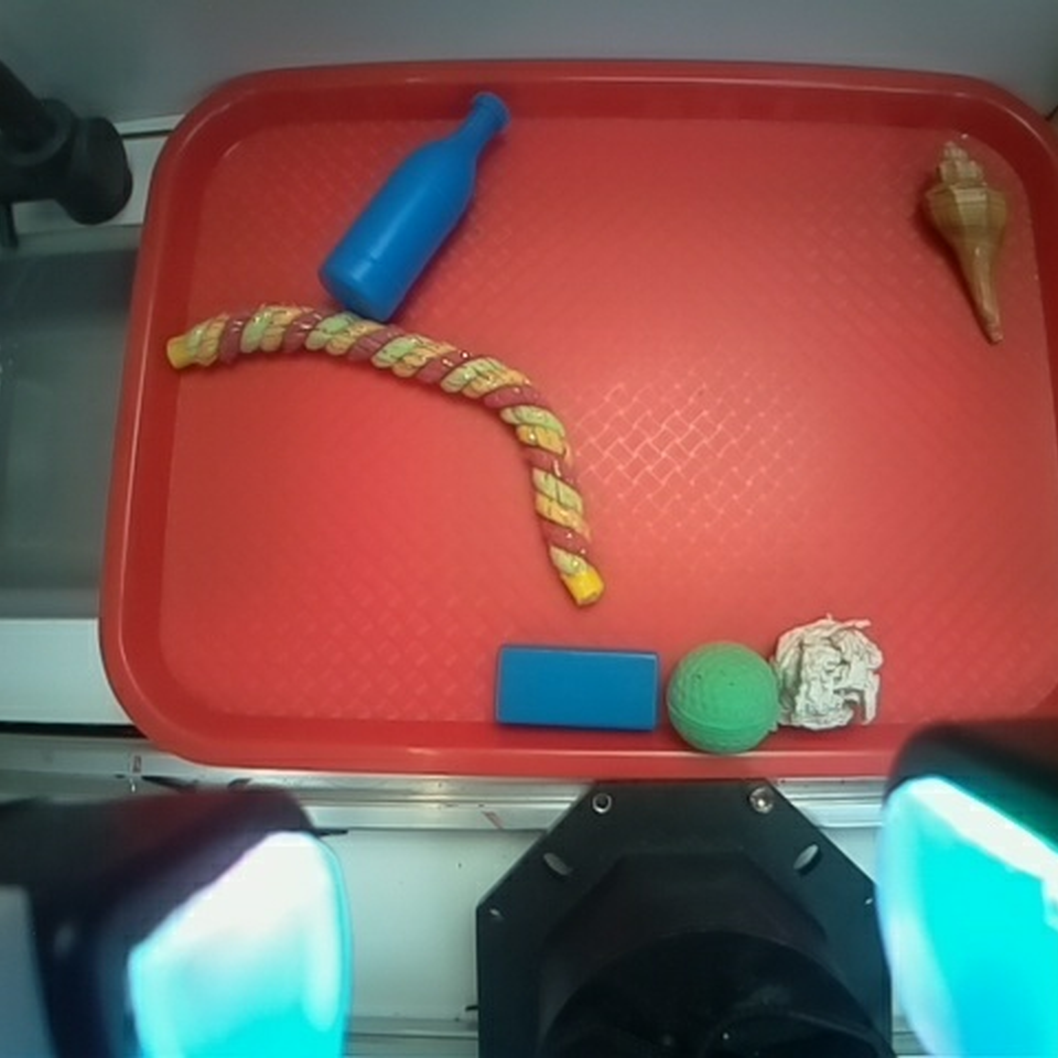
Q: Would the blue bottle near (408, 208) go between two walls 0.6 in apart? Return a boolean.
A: false
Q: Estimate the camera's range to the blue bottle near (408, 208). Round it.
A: about 31 cm
